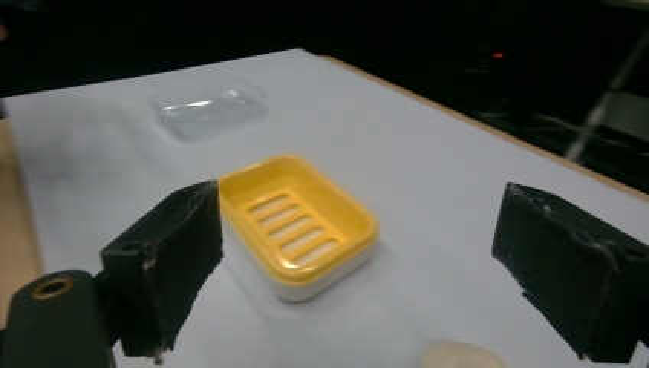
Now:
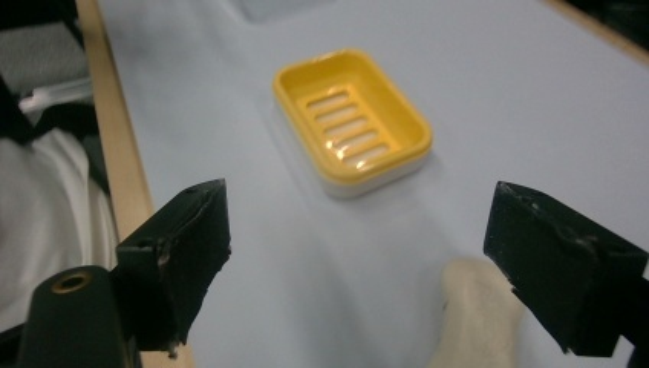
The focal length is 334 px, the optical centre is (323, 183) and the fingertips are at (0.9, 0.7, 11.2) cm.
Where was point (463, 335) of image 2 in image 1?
out of view
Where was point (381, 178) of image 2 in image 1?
[336, 273]
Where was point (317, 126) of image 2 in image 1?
[261, 230]
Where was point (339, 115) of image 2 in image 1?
[281, 217]
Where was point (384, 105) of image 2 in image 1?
[325, 201]
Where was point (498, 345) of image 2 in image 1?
out of view
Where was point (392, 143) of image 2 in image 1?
[340, 236]
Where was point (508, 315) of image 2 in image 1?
out of view
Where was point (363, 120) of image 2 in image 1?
[307, 218]
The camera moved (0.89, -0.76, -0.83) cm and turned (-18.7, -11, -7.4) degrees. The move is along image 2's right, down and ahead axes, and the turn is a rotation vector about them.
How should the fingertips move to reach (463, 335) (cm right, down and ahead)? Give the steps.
Match in image 1: out of view, so can't triangulate
Depth ≈ 18.3 cm
Right of the camera = (x − centre x) × depth / focal length = (463 − 323) × 18.3 / 334 = 7.7 cm
Down from the camera = (y − centre y) × depth / focal length = (335 − 183) × 18.3 / 334 = 8.3 cm
From the fingertips = (right, down, depth) − fingertips = (7.7, 8.3, 18.3) − (0.9, 0.7, 11.2) = (6.8, 7.6, 7.1) cm
Between the fingers? no
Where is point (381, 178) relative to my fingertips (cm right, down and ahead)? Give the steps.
Match in image 1: (336, 273)
Lens distortion: small
With the camera's turn undone = (336, 273) rotated by (18.7, 11, 7.4) degrees = (396, 168)
Disparity in x = 396 − 381 = 15 px
Pixels from centre = 396 − 323 = 73 px
Depth = (focal length × move right − pixels from centre × move ahead) / disparity = (334 × 0.89 − 73 × (-0.83)) / 15 = (297.26 − (-60.59)) / 15 = 357.85 / 15 = 23.9 cm
Right of the camera = (x − centre x) × depth / focal length = (381 − 323) × 23.9 / 334 = 4.2 cm
Down from the camera = (y − centre y) × depth / focal length = (178 − 183) × 23.9 / 334 = -0.4 cm
From the fingertips = (right, down, depth) − fingertips = (4.2, -0.4, 23.9) − (0.9, 0.7, 11.2) = (3.3, -1.1, 12.7) cm
Between the fingers? no
